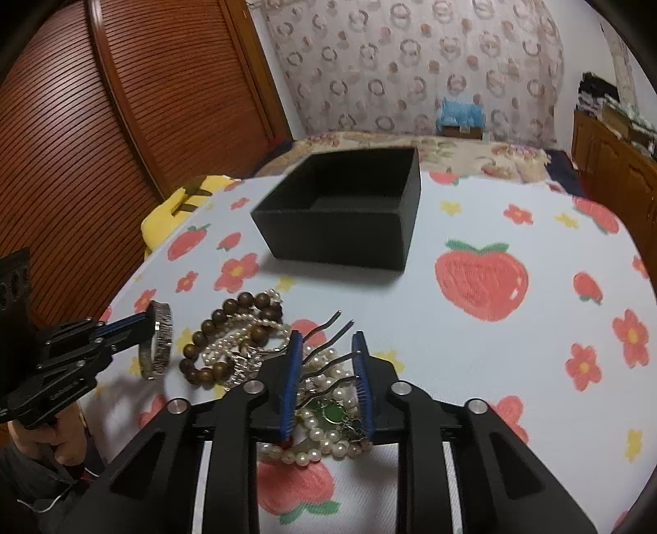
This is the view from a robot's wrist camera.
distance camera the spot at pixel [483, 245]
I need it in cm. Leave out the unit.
19.0

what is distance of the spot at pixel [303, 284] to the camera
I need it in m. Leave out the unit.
0.216

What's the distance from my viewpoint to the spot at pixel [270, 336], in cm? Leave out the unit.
18.6

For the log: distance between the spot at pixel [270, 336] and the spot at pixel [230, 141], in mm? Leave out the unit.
1138

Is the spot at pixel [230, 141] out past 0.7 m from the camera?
yes

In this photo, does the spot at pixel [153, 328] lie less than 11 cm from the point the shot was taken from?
no

